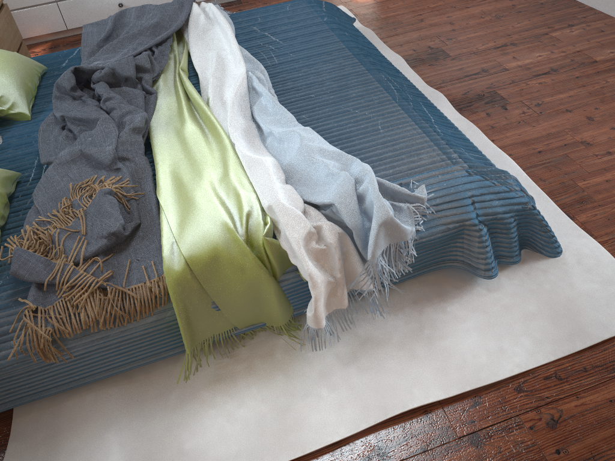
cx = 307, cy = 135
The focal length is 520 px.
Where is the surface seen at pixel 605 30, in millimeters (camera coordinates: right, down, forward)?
(1626, -575, 2863)

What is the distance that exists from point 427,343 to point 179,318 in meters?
0.66

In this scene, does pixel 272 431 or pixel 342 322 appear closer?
pixel 272 431

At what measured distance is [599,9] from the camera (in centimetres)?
307

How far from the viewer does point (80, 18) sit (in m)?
3.66

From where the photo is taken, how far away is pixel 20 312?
1.30 m

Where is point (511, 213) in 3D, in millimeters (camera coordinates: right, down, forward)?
(606, 232, 1556)

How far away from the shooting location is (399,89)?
6.72 feet

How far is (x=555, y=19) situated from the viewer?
3.04 m

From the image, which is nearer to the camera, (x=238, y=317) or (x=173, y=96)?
(x=238, y=317)

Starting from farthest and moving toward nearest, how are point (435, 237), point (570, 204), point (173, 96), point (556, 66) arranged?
point (556, 66) → point (173, 96) → point (570, 204) → point (435, 237)

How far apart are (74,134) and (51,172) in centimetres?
23

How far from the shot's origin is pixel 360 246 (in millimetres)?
1399

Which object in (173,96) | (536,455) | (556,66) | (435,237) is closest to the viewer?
(536,455)

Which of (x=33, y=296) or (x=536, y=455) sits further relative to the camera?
(x=33, y=296)

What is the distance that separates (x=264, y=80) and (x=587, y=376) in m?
1.42

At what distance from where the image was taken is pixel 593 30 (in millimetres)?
2873

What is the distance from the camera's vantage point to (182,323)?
134cm

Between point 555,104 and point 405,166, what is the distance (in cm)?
109

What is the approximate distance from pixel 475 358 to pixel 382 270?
0.33m

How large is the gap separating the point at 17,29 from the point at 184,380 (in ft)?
7.99

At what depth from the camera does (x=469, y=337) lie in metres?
1.43

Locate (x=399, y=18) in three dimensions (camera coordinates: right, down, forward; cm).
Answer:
(58, -74, 331)
